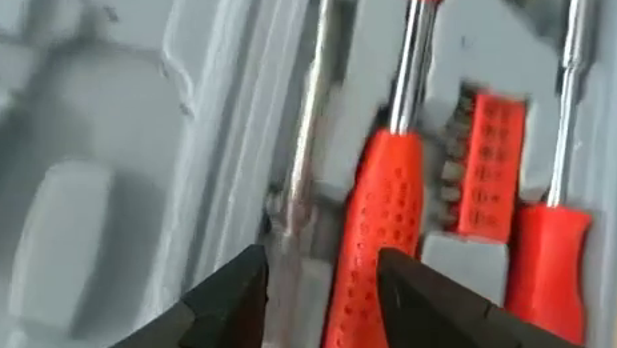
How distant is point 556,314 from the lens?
0.133 m

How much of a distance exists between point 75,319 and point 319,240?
0.242 feet

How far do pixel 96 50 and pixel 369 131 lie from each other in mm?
89

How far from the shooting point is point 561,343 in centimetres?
6.2

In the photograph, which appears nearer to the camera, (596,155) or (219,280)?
(219,280)

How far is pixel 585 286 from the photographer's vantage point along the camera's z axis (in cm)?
14.1

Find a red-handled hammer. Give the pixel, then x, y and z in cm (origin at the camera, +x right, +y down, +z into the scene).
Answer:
[387, 226], at (2.2, 1.5, 12.6)

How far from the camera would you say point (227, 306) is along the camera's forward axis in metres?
0.071

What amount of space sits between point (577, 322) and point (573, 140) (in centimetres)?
6.0

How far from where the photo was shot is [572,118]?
153mm

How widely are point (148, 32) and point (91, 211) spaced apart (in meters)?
0.059

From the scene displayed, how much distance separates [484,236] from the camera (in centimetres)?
13.8

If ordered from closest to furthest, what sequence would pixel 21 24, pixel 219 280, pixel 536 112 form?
pixel 219 280 → pixel 21 24 → pixel 536 112

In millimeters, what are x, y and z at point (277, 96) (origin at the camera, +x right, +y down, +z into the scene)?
(-10, -24, 133)

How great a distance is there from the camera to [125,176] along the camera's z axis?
0.128m

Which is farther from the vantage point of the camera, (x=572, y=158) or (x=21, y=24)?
(x=572, y=158)

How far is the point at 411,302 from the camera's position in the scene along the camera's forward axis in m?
0.084

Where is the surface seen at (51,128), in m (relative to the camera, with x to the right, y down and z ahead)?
(-0.078, -0.014, 0.126)
